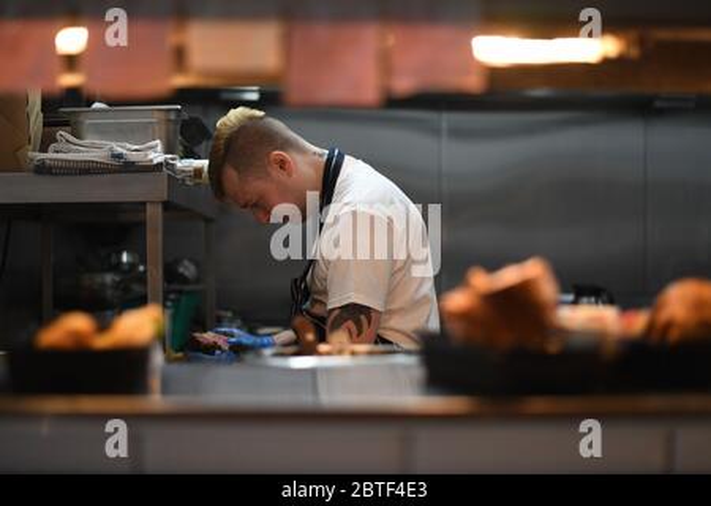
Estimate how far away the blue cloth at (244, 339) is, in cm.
232.7
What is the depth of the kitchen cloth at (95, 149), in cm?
238.1
